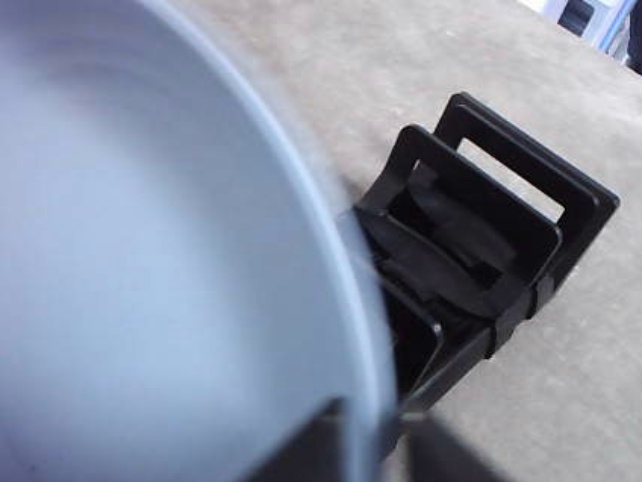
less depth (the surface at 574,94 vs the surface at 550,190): The surface at 550,190.
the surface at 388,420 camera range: 13.2 centimetres.
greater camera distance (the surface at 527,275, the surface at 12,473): The surface at 527,275.
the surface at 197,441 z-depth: 16.2 centimetres.
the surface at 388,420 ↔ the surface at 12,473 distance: 11.3 centimetres.
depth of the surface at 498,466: 32.0 centimetres.
